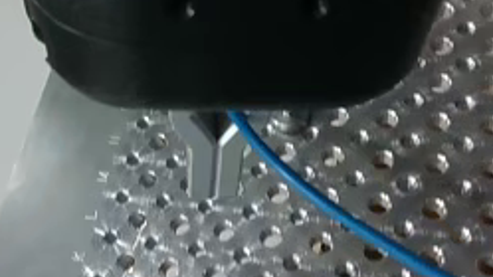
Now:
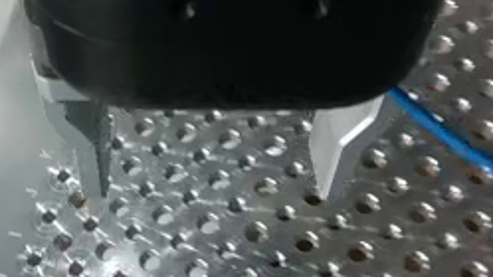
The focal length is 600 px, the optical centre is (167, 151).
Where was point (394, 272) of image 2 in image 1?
out of view
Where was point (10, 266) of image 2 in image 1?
out of view
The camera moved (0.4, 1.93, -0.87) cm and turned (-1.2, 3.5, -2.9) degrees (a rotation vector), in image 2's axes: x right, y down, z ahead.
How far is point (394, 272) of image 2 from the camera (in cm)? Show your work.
In image 1: out of view, so can't triangulate
Depth: about 22.9 cm
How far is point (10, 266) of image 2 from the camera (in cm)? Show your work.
In image 1: out of view, so can't triangulate
Depth: about 26.1 cm
